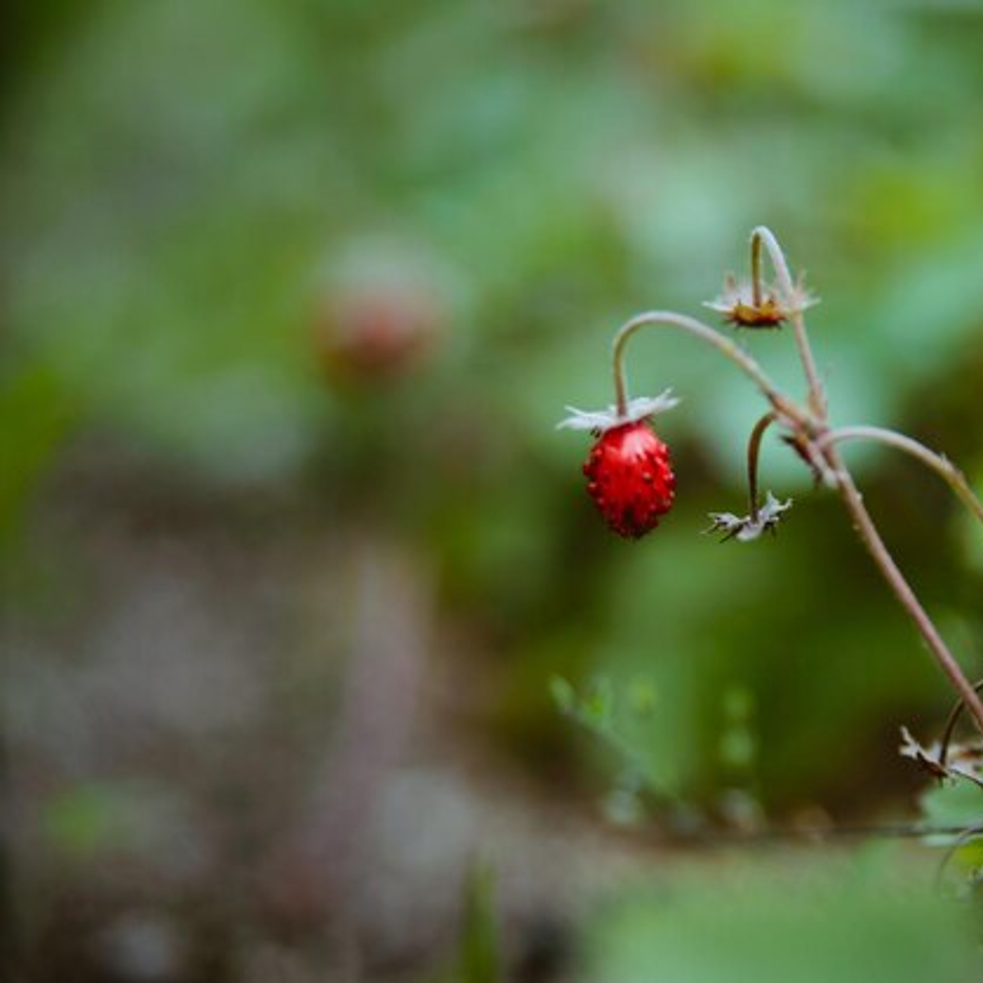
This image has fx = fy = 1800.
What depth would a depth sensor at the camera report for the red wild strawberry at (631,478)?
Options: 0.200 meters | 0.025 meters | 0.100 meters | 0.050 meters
0.200 meters
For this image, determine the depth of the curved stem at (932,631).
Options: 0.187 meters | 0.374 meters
0.187 meters
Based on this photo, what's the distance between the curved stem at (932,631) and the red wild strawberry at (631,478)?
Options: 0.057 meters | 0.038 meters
0.038 meters
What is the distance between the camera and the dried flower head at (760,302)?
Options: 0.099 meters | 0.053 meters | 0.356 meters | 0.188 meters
0.188 meters
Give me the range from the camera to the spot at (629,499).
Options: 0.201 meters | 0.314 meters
0.201 meters
